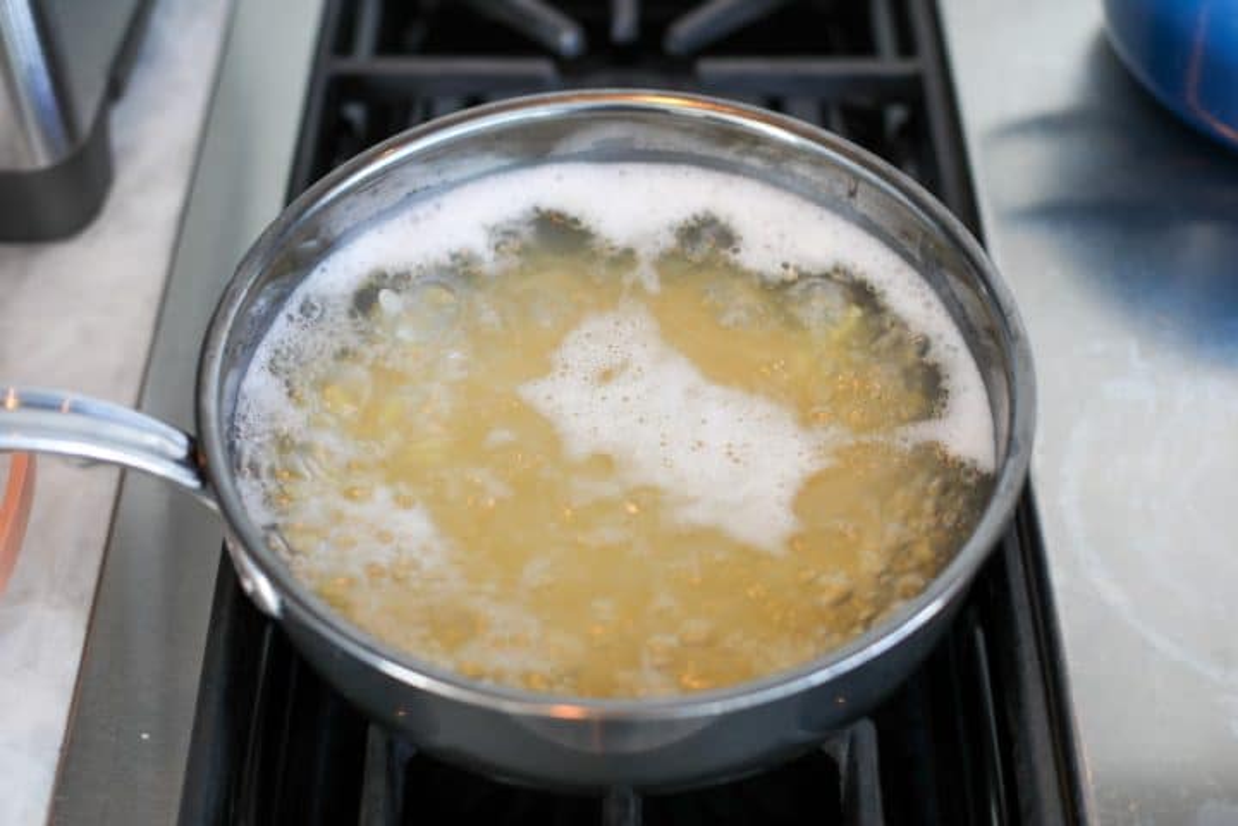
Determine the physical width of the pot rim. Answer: 24.5 centimeters
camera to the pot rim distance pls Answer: 65.9 centimeters
